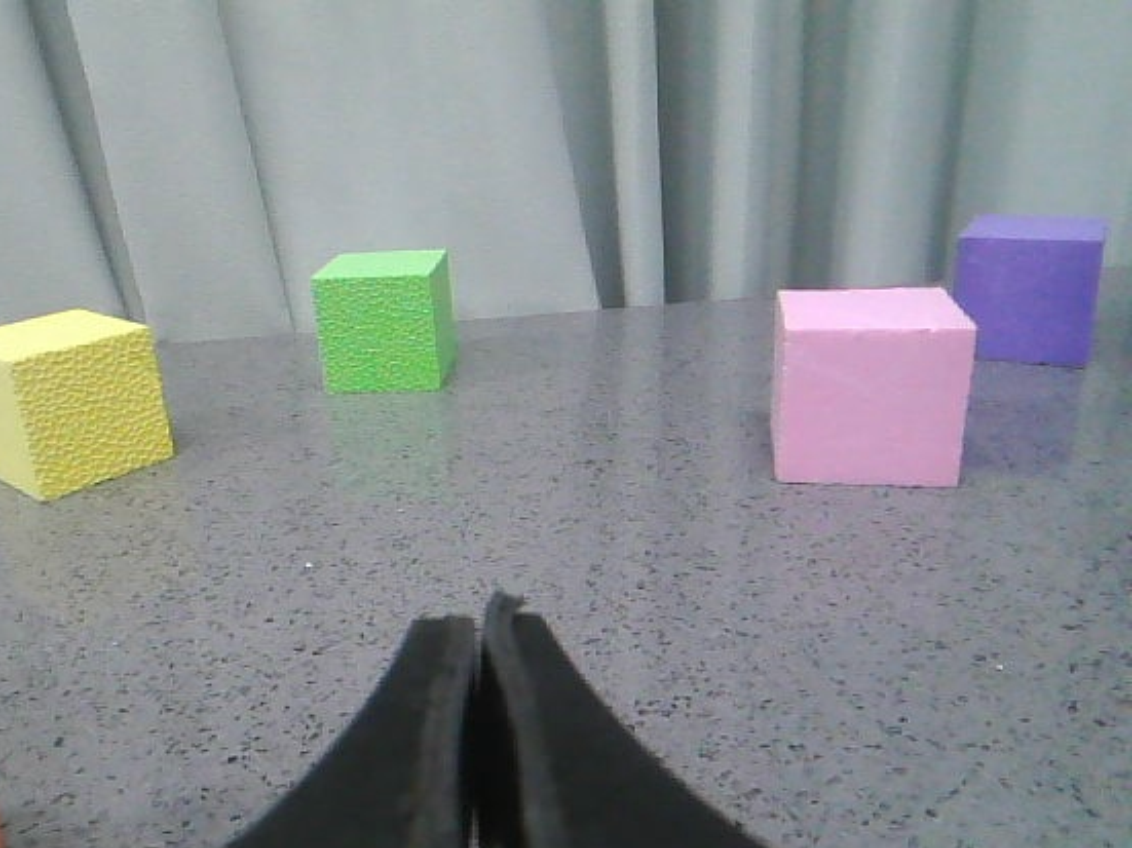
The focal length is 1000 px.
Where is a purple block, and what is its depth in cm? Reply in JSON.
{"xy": [1030, 267], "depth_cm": 47.1}
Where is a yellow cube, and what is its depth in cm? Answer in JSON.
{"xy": [60, 391], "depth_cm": 40.2}
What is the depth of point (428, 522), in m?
0.365
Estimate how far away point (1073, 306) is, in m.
0.468
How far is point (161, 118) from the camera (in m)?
0.581
